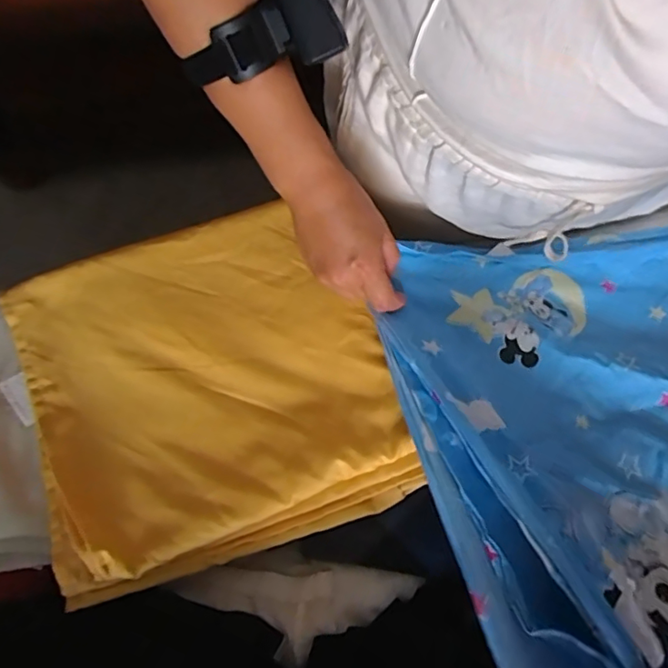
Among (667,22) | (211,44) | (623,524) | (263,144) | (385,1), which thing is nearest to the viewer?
(667,22)

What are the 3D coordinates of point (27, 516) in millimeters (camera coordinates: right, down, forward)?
(-268, 160, 474)

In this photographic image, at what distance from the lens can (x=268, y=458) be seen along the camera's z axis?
0.459 metres

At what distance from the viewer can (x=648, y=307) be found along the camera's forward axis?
0.576m

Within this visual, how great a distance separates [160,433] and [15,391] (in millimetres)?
150

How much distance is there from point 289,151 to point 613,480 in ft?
1.309

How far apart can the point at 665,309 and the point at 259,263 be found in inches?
17.14

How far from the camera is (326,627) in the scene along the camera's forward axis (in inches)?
17.62

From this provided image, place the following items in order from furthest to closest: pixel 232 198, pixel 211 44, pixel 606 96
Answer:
pixel 232 198, pixel 211 44, pixel 606 96

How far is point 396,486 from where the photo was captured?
1.506 feet

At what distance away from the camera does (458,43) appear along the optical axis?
0.285 meters

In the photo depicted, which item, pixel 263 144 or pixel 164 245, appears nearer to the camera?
pixel 263 144

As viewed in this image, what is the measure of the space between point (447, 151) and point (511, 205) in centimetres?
7.4

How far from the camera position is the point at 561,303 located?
55.4cm

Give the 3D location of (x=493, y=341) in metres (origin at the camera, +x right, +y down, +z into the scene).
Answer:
(0.154, 0.007, 0.517)

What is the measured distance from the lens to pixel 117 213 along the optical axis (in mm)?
1376

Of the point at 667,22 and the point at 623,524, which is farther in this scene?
the point at 623,524

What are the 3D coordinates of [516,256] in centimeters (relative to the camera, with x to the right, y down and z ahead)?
(18.7, -7.9, 55.0)

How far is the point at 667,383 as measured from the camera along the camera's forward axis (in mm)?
532

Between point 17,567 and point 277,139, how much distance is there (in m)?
0.435

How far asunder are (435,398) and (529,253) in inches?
8.28

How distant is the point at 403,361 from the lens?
0.460 metres

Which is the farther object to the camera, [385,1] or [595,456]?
[595,456]
